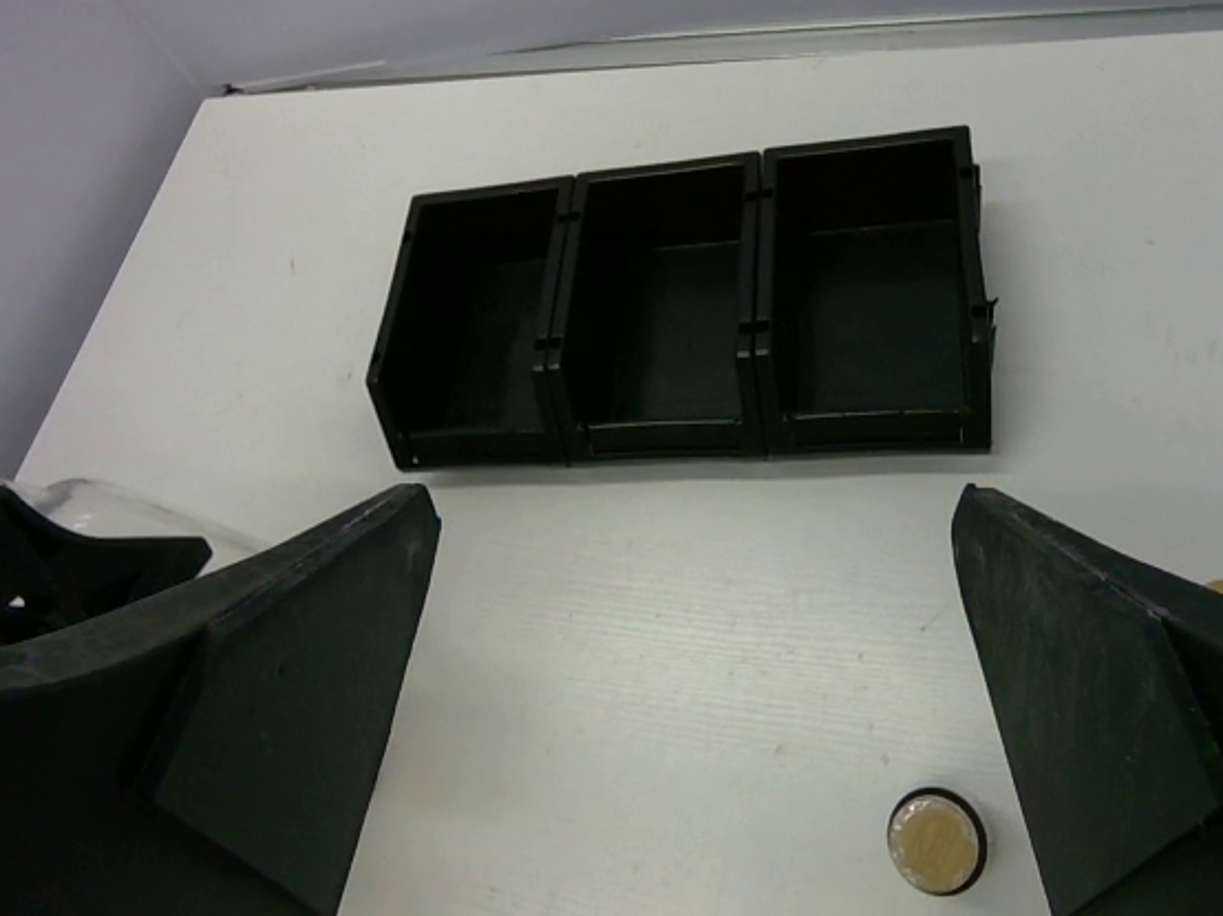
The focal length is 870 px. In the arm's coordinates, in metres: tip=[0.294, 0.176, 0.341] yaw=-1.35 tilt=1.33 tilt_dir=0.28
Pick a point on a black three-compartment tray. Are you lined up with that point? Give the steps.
Black three-compartment tray: at (775, 303)
Going straight down, the gripper lands at: (879, 715)
Offset right in the picture ≈ -0.030 m
Offset up in the picture ≈ 0.212 m
Picture right, in the arm's axes = (cos(yaw), sin(yaw)) = (cos(-1.35), sin(-1.35)) = (0.219, -0.976)
Picture up, in the arm's axes = (-sin(yaw), cos(yaw)) = (0.976, 0.219)
Move = offset right · picture right + offset up · picture up = -0.030 · (0.219, -0.976) + 0.212 · (0.976, 0.219) = (0.200, 0.076) m
Target = tip + move = (0.294, 0.176) + (0.200, 0.076) = (0.494, 0.252) m
Length of the move = √(0.200² + 0.076²) = 0.214 m
Lined up (within 0.02 m)? 0.214 ≥ 0.02, so no
